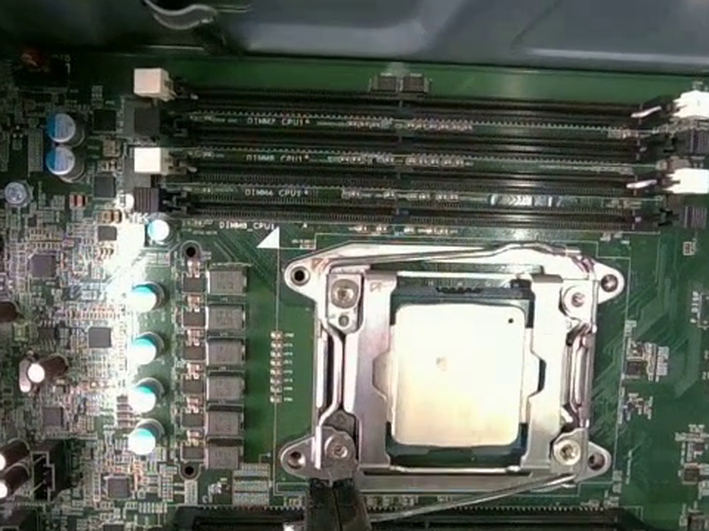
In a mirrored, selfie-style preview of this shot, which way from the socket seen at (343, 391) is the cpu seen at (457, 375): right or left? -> Left
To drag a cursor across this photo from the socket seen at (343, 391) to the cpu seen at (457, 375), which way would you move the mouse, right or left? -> Right
